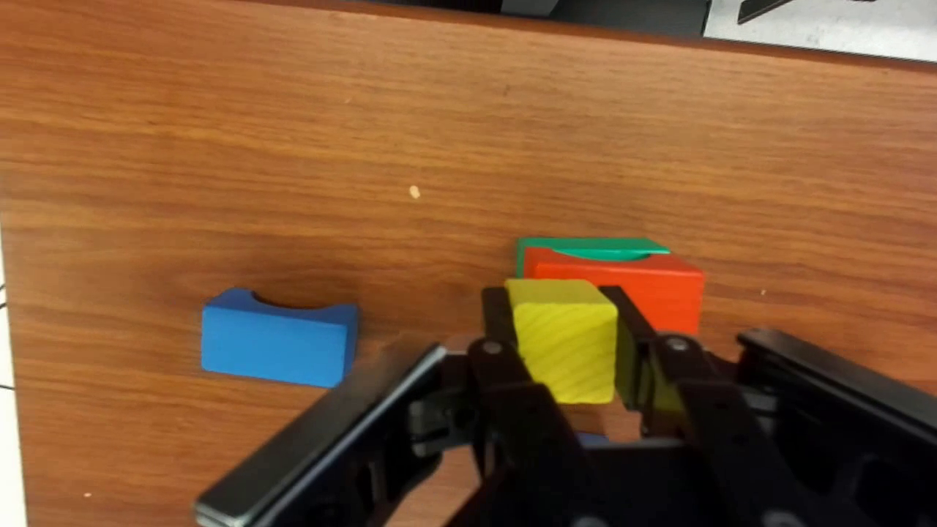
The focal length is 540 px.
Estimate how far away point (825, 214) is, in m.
0.241
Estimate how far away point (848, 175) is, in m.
0.237
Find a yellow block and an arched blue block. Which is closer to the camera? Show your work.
Yellow block: pixel (564, 313), depth ≈ 14.8 cm
Arched blue block: pixel (271, 342), depth ≈ 22.4 cm
Compare the depths: 14.8 < 22.4
Answer: yellow block
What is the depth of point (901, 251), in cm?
24.4
